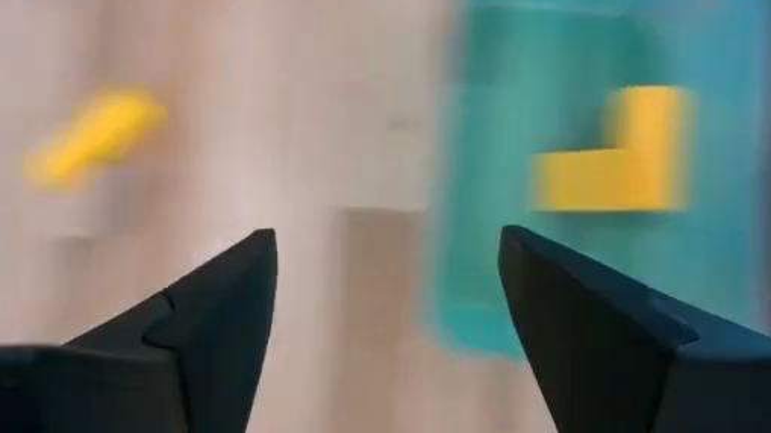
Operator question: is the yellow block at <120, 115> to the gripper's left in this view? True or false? True.
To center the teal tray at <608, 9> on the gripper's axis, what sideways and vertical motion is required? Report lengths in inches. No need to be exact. Shift 5in right and 2in up.
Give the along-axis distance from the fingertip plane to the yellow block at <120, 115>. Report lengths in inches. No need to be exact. Approx. 7in.
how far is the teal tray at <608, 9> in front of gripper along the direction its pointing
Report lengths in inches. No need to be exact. Looks like 7in.
